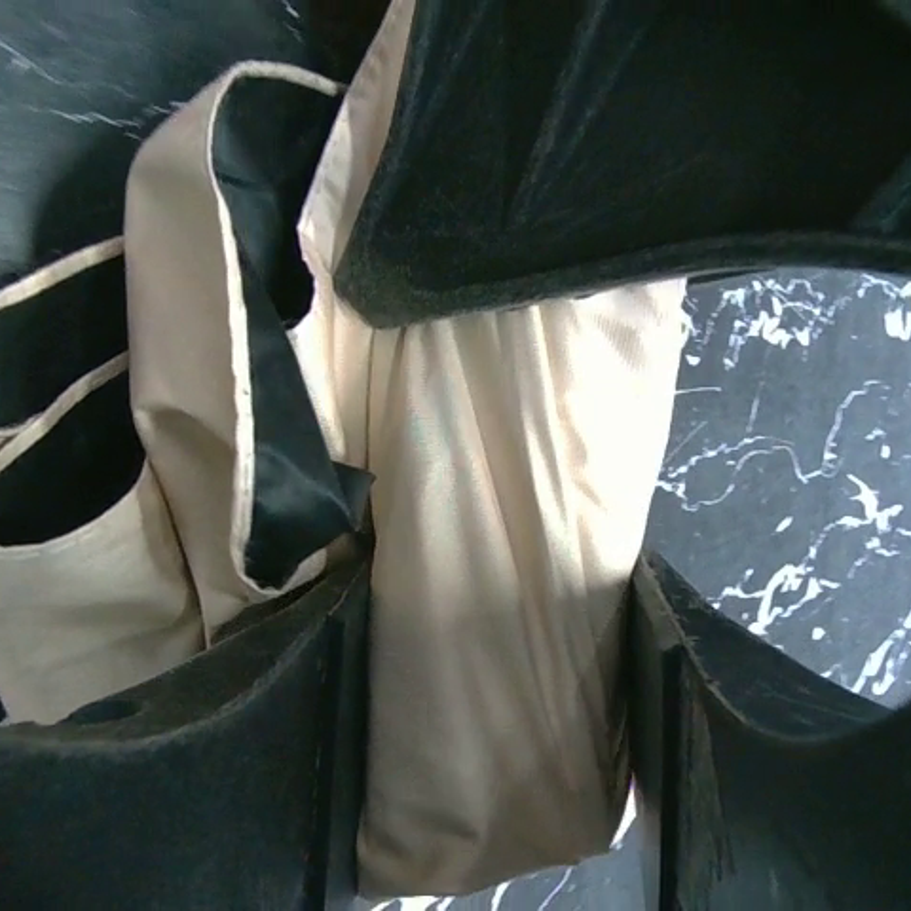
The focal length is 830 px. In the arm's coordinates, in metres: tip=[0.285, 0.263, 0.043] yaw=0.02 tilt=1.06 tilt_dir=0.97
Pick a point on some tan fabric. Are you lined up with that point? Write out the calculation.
Tan fabric: at (496, 409)
Going straight down, the gripper lands at: (402, 541)
Offset right in the picture ~ -0.017 m (as if seen from straight overhead; perspective puts the point's pixel right of the landing spot)
Offset up in the picture ~ 0.028 m
Picture right, in the arm's axes = (cos(yaw), sin(yaw)) = (cos(0.02), sin(0.02)) = (1.000, 0.020)
Picture up, in the arm's axes = (-sin(yaw), cos(yaw)) = (-0.020, 1.000)
Move = offset right * picture right + offset up * picture up = -0.017 * (1.000, 0.020) + 0.028 * (-0.020, 1.000) = (-0.018, 0.028) m
New position = tip + move = (0.285, 0.263) + (-0.018, 0.028) = (0.267, 0.291) m
Distance to move = sqrt((-0.018)**2 + 0.028**2) = 0.033 m
Lined up (within 0.02 m)? 0.033 >= 0.02, so no
